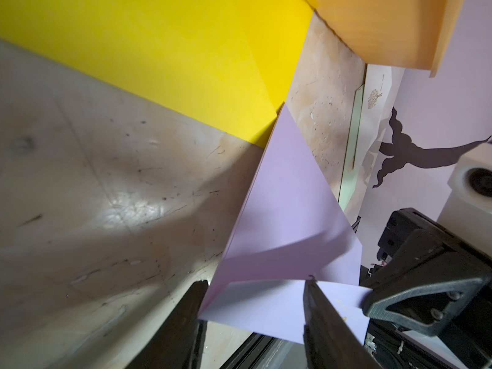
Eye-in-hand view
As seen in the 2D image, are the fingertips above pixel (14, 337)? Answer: Yes.
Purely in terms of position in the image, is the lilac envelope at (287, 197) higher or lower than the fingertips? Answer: In the image, the lilac envelope at (287, 197) appears higher than the fingertips.
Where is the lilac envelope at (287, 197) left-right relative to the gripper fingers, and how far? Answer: About 2.2 centimetres right, I think.
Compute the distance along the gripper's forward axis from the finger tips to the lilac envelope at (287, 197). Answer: Close to 4.7 centimetres.
